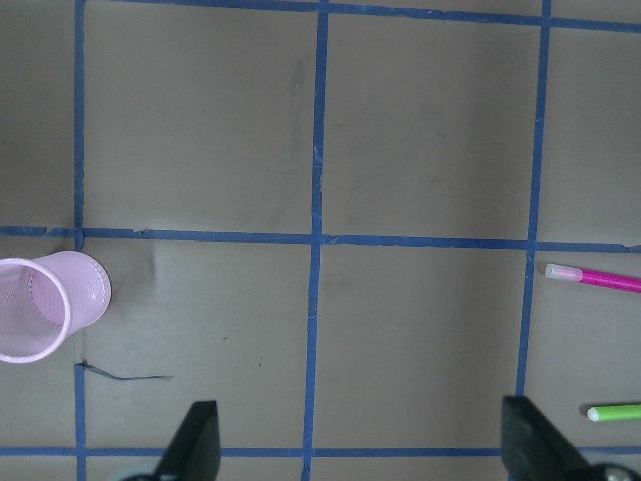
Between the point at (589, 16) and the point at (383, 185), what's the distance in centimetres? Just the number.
28.7
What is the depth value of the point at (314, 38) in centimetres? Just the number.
48.1
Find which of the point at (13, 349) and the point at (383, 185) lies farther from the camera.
point at (383, 185)
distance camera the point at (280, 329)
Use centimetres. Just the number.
50.6
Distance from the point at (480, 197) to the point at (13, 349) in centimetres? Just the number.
47.4
